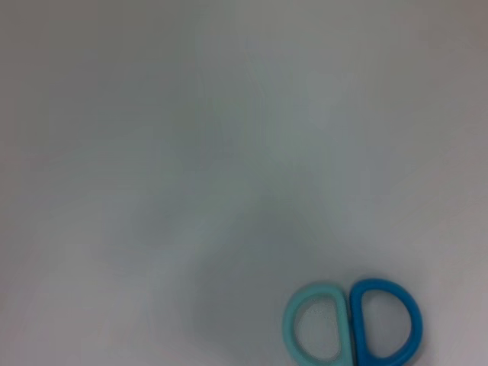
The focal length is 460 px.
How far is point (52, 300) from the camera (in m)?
0.192
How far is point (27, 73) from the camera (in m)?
0.200
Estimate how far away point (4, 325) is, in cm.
19.2
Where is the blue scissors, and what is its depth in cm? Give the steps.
Pixel: (317, 291)
Edge pixels: (351, 322), (422, 322)
Size in pixels = 422 − 351 = 71 px
Actual size ≈ 2.7 cm
Distance = focal length × actual size ÷ size in pixels = 460 × 2.7 ÷ 71 = 17.5 cm
